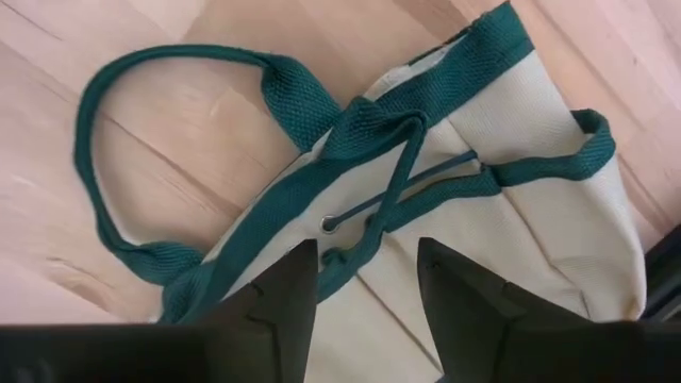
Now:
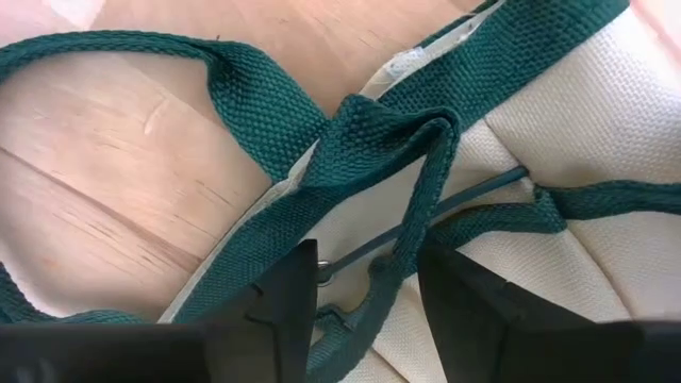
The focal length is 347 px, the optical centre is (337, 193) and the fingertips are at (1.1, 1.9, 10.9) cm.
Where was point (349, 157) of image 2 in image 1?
[354, 140]
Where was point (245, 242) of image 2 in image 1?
[274, 197]
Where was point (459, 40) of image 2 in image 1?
[432, 64]
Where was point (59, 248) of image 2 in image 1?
[140, 193]
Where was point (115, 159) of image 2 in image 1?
[187, 130]
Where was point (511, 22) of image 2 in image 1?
[464, 54]
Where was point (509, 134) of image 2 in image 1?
[463, 128]
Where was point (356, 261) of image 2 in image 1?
[355, 215]
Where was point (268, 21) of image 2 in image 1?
[303, 40]
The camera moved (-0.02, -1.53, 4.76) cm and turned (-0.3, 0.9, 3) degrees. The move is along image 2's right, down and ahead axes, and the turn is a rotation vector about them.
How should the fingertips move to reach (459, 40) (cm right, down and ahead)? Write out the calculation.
Same point in image 1: (432, 64)
Lens distortion: small
With the camera's turn undone = (432, 64) rotated by (0.3, -0.9, -3) degrees = (419, 58)
Shift in x = 419 − 459 = -40 px
Pixels from centre = 419 − 337 = 82 px
Depth = (focal length × move right − pixels from centre × move ahead) / shift = (347 × (-0.02) − 82 × 4.76) / (-40) = (-6.94 − 390.32) / (-40) = -397.26 / (-40) = 9.9 cm
Right of the camera = (x − centre x) × depth / focal length = (459 − 337) × 9.9 / 347 = 3.5 cm
Down from the camera = (y − centre y) × depth / focal length = (40 − 193) × 9.9 / 347 = -4.4 cm
From the fingertips = (right, down, depth) − fingertips = (3.5, -4.4, 9.9) − (1.1, 1.9, 10.9) = (2.4, -6.3, -1.0) cm
Between the fingers? no
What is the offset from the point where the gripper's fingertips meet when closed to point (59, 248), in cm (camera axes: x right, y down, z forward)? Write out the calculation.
Same point in image 1: (140, 193)
Lens distortion: small
With the camera's turn undone = (140, 193) rotated by (0.3, -0.9, -3) degrees = (133, 202)
Shift in x = 133 − 59 = 74 px
Pixels from centre = 133 − 337 = -204 px
Depth = (focal length × move right − pixels from centre × move ahead) / shift = (347 × (-0.02) − (-204) × 4.76) / 74 = (-6.94 − (-971.04)) / 74 = 964.1 / 74 = 13.0 cm
Right of the camera ≈ -10.6 cm
Down from the camera ≈ 2.1 cm
From the fingertips = (right, down, depth) − fingertips = (-10.6, 2.1, 13.0) − (1.1, 1.9, 10.9) = (-11.7, 0.2, 2.1) cm
Between the fingers? no
